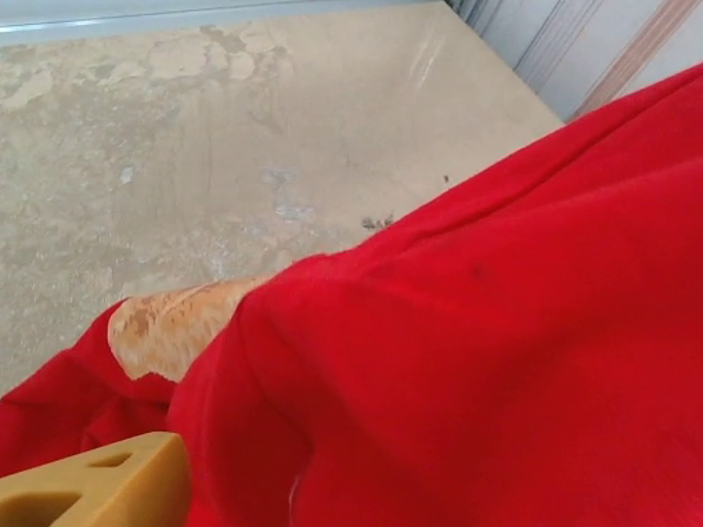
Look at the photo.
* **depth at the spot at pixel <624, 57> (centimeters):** 62
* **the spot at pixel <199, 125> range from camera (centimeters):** 45
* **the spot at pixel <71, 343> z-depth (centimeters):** 32
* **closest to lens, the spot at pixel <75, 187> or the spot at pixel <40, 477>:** spot at pixel <40, 477>
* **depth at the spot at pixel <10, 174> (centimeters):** 37
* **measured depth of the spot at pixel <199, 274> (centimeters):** 37
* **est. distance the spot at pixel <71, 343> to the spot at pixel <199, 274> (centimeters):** 9
